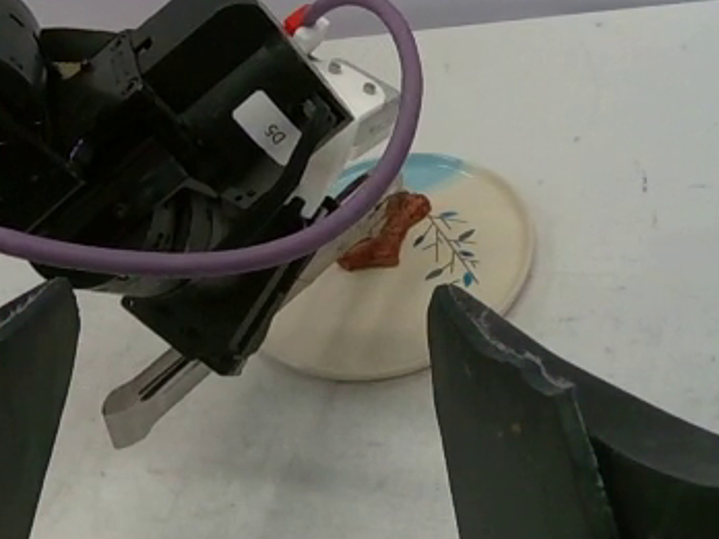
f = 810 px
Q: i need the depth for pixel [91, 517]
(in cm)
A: 48 centimetres
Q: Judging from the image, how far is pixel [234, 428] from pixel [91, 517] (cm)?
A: 10 centimetres
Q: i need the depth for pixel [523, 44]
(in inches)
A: 28 inches
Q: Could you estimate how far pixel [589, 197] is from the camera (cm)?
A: 57 centimetres
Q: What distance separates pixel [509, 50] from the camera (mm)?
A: 721 millimetres
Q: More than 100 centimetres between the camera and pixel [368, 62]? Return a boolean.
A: false
